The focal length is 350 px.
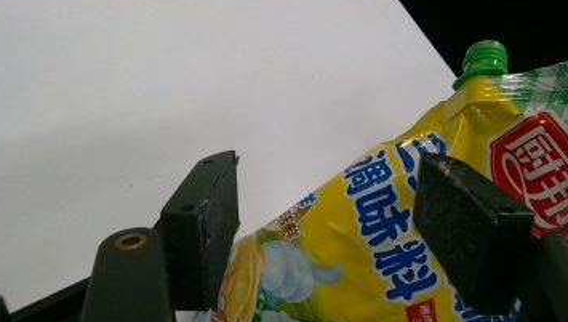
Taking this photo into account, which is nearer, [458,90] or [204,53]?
[458,90]

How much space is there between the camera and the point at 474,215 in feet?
0.248

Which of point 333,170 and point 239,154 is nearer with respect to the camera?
point 239,154

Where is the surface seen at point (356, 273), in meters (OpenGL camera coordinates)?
(0.029, -0.045, -0.137)

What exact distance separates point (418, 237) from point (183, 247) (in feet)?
0.306

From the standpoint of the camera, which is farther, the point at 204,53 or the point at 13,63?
the point at 204,53

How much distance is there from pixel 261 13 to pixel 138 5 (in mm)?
128

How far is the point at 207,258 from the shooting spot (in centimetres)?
7.7

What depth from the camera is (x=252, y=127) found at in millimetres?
288

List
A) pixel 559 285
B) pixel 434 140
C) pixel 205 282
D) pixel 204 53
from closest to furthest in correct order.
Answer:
pixel 559 285
pixel 205 282
pixel 434 140
pixel 204 53

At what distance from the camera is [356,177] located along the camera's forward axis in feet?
0.489

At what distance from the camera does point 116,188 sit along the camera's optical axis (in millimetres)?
210

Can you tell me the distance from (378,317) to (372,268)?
0.019 m

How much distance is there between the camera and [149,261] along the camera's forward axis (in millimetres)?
64

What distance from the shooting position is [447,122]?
0.143 metres

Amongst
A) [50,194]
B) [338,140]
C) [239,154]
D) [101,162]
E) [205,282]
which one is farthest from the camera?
[338,140]

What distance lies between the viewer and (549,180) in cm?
10.9

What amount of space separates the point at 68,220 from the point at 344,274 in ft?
0.496

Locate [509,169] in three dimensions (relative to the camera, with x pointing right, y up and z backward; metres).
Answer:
(0.079, -0.003, -0.119)

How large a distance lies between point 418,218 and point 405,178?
37 mm

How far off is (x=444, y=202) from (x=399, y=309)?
0.060 m

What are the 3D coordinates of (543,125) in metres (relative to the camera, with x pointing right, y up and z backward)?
(0.088, 0.012, -0.115)

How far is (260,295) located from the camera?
0.494ft
